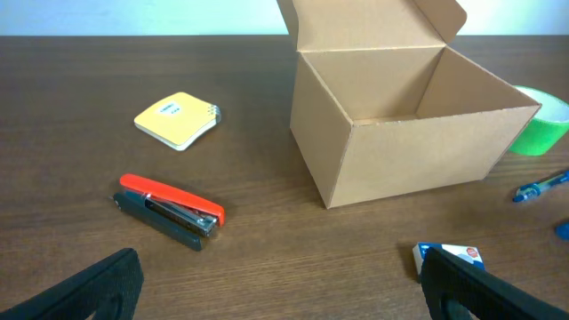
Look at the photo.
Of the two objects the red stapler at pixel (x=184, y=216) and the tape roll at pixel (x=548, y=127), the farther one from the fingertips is the tape roll.
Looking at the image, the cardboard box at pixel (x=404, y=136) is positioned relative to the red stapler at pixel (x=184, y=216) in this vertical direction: up.
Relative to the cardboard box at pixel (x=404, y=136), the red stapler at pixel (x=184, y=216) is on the left in the image.
